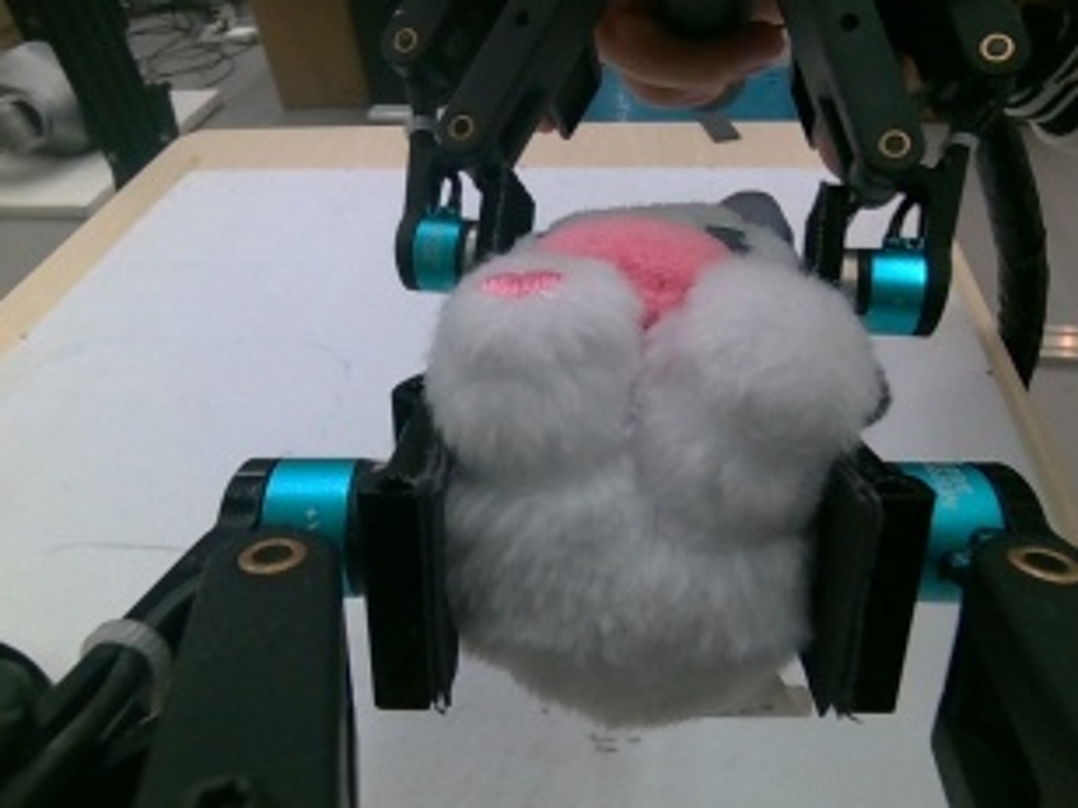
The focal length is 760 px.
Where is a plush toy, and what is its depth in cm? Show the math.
Pixel: (656, 386)
Opposite edges: (448, 486), (852, 445)
Apparent size = sqrt((852 - 448)^2 + (486 - 445)^2) = 406 px
Physical size ≈ 4.1 cm
Distance from the camera = focal length * physical size / apparent size = 760 * 4.1 / 406 = 7.7 cm
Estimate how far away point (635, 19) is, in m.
0.180
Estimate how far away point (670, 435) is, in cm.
7.1
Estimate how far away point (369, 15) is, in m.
1.995
